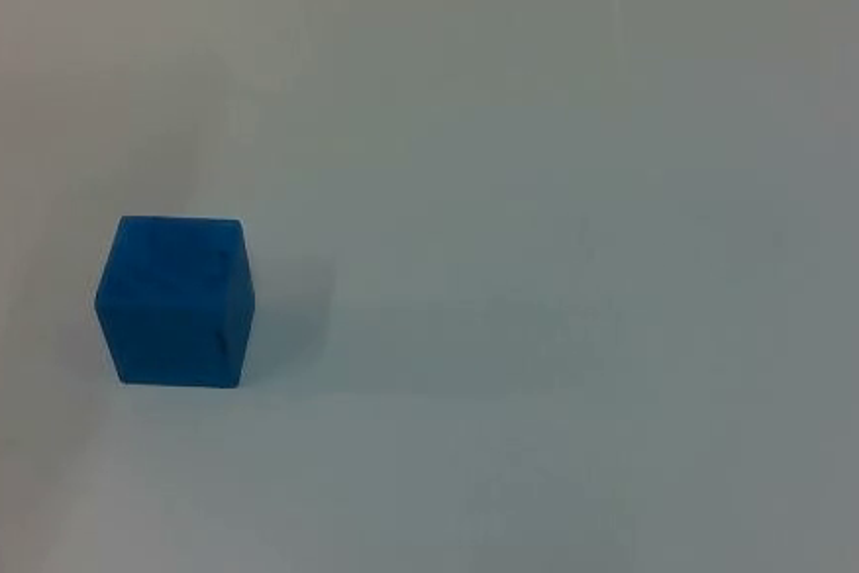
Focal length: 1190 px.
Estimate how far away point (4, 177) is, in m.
0.578
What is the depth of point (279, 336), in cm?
51.5
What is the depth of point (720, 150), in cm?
59.5
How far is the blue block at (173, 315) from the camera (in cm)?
49.0
